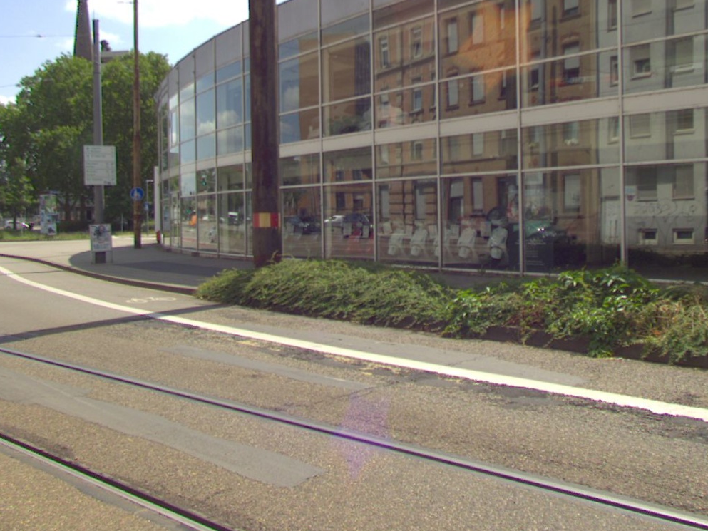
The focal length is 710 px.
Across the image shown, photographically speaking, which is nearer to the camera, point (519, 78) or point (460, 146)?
point (519, 78)

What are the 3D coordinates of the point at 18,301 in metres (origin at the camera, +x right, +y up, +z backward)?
(-6.27, -0.64, -13.31)

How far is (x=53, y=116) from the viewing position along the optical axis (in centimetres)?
7653

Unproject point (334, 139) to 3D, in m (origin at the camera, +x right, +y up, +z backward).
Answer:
(-0.54, 3.50, -20.07)

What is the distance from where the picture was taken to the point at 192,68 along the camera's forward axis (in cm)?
2448

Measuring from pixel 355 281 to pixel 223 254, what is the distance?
15361mm

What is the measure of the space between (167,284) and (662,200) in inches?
701

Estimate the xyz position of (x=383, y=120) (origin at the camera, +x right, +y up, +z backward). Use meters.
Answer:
(0.72, 3.46, -17.25)

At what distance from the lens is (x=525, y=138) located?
13.8 meters

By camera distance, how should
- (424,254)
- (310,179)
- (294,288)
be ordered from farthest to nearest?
(310,179), (424,254), (294,288)

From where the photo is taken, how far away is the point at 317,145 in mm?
18187

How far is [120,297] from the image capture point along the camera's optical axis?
1381 centimetres

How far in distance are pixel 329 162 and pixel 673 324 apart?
524 inches

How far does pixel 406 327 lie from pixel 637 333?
2.91 meters

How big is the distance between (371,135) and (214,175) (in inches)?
398

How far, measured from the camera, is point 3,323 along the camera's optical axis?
10.1 m

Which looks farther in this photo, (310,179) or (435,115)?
(310,179)

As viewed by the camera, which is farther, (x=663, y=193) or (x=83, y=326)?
(x=663, y=193)

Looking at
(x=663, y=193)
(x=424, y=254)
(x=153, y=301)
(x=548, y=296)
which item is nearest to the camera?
(x=548, y=296)

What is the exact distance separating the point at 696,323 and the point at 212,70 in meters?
18.9

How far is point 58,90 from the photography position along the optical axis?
7757cm

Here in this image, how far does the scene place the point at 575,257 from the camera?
17.9m

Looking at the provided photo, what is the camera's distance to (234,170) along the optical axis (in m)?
23.4
